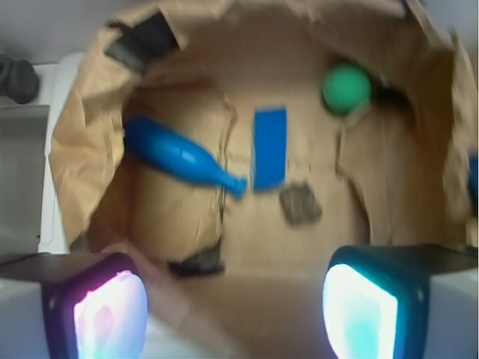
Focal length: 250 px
(1) Could you tell me the width of the blue tape strip at <269, 146>? [m] Reply in plain English.
Solution: The estimated width of the blue tape strip at <269, 146> is 0.029m.
(2) How long is the blue tape strip at <269, 146> in reality? [m] Reply in plain English.
Solution: At its longest, the blue tape strip at <269, 146> measures roughly 0.071m.
(3) Looking at this photo, what's the depth of the blue tape strip at <269, 146>? [m] Reply in plain English.
Solution: The estimated depth of the blue tape strip at <269, 146> from the camera is 0.208m.
(4) what's the real distance the blue bowling-pin-shaped bottle at <179, 158> to the green ball at <346, 88>
[m] Reply in plain English.
Solution: The straight-line distance between the blue bowling-pin-shaped bottle at <179, 158> and the green ball at <346, 88> is 0.153m.
(5) How far does the camera sit from the green ball at <346, 88>? [m] Reply in plain English.
Solution: The camera sees the green ball at <346, 88> at a depth of 0.205m.
